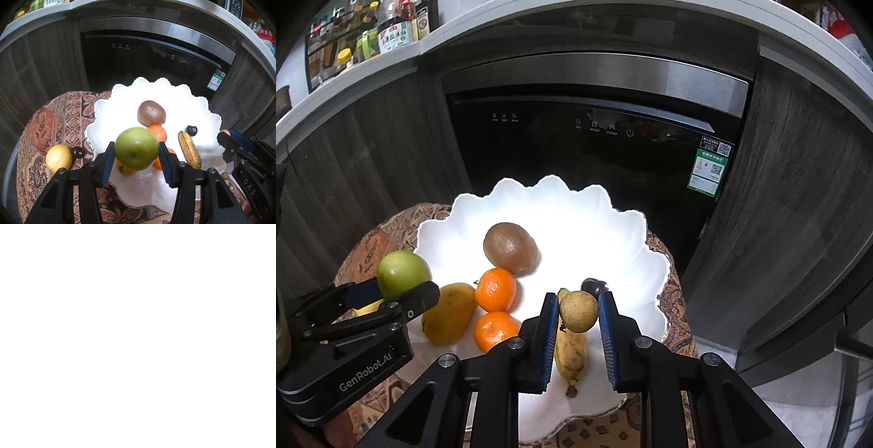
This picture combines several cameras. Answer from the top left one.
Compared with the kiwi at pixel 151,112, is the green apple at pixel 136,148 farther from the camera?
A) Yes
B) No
B

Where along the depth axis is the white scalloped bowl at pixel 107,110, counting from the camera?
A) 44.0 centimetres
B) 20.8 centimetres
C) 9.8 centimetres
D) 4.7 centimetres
B

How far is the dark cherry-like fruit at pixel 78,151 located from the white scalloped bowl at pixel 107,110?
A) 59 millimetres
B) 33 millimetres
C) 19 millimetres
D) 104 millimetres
D

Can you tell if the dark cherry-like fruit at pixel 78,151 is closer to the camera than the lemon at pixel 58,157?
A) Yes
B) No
B

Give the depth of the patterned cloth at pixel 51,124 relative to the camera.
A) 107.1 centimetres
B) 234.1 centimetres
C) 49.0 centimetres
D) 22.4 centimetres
D

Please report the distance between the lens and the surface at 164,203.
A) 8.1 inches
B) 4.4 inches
B

